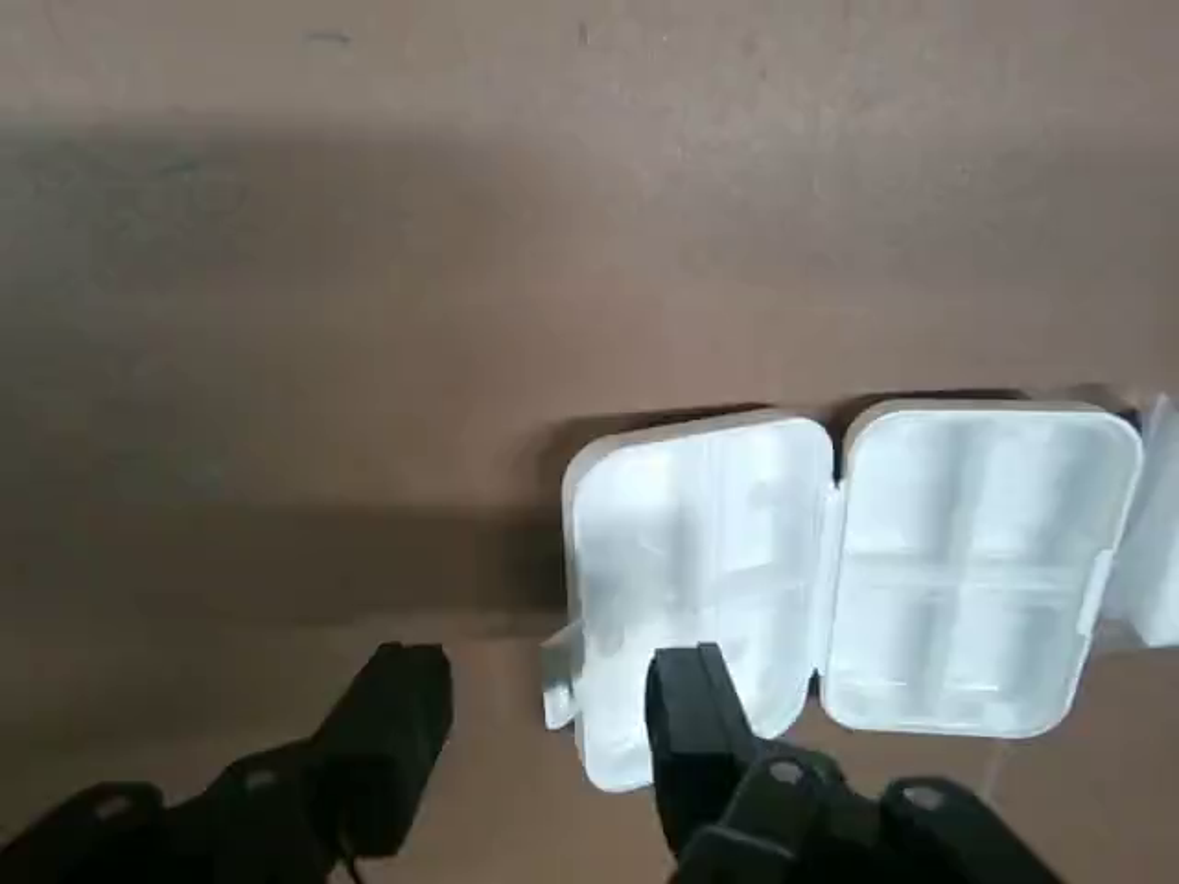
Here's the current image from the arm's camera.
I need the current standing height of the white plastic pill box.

3.5 centimeters

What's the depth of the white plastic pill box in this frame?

21.2 centimeters

